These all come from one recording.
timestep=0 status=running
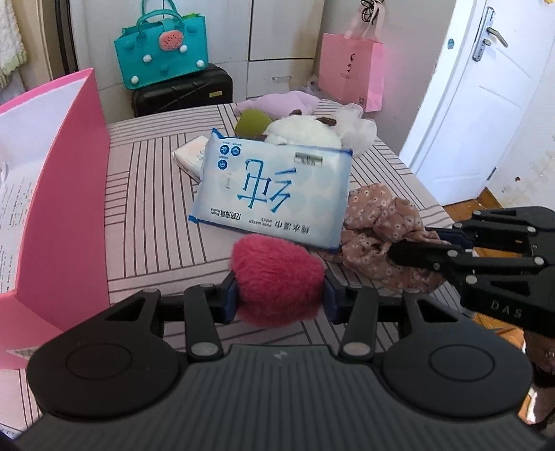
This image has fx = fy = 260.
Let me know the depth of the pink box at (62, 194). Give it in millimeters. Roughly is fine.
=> Judging by eye, the pink box at (62, 194) is 122mm from the camera.
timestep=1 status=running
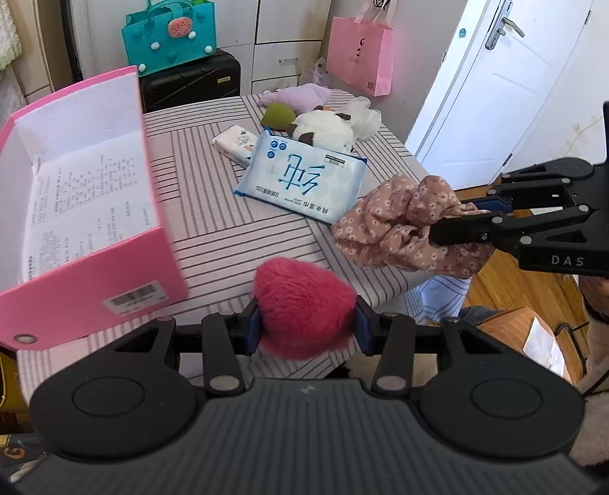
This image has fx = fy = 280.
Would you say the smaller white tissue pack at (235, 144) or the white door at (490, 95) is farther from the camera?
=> Looking at the smaller white tissue pack at (235, 144) and the white door at (490, 95), the one further back is the white door.
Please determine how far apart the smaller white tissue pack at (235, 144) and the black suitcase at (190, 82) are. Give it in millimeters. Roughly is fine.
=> Straight-line distance, the smaller white tissue pack at (235, 144) to the black suitcase at (190, 82): 636mm.
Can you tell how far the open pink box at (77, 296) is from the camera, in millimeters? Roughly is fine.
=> The estimated depth of the open pink box at (77, 296) from the camera is 144mm.
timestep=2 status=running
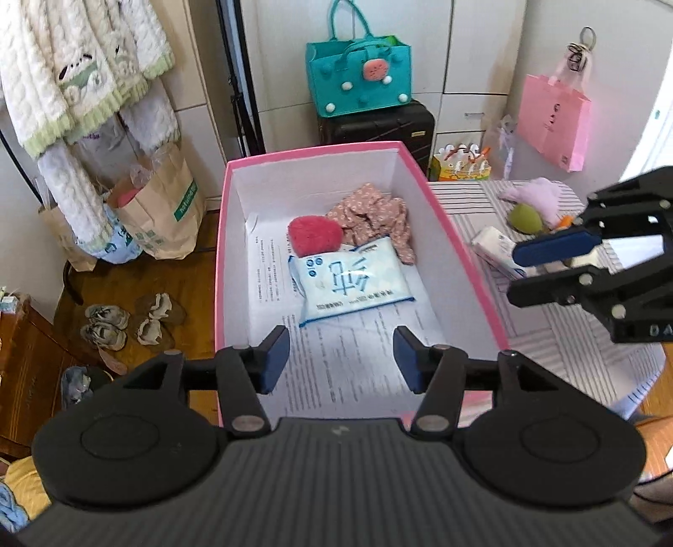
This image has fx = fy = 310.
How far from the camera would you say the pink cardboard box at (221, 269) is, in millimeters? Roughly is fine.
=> In camera coordinates, the pink cardboard box at (221, 269) has a depth of 248mm.
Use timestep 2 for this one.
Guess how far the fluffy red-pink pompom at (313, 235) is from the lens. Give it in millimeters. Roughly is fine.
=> From where the picture was taken, the fluffy red-pink pompom at (313, 235) is about 354mm away.
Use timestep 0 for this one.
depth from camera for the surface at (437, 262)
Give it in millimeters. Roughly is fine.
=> The surface at (437, 262) has a depth from the camera of 141mm.
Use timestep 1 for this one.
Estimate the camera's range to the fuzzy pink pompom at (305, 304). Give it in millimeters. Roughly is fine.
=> The range from the camera to the fuzzy pink pompom at (305, 304) is 129mm.
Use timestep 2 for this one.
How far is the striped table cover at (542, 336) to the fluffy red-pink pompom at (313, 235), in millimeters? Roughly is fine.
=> As the crow flies, the striped table cover at (542, 336) to the fluffy red-pink pompom at (313, 235) is 298mm.
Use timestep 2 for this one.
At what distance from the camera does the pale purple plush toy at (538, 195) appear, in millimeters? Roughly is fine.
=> The depth at the pale purple plush toy at (538, 195) is 409mm.
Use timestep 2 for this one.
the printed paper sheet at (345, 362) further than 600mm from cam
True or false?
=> false
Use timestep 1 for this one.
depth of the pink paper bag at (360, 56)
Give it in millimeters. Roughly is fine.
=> The pink paper bag at (360, 56) has a depth from the camera of 875mm.
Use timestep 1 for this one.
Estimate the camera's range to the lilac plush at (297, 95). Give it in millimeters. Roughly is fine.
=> In camera coordinates, the lilac plush at (297, 95) has a depth of 410mm.
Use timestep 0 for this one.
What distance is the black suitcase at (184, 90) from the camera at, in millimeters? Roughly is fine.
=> The distance from the camera to the black suitcase at (184, 90) is 736mm.
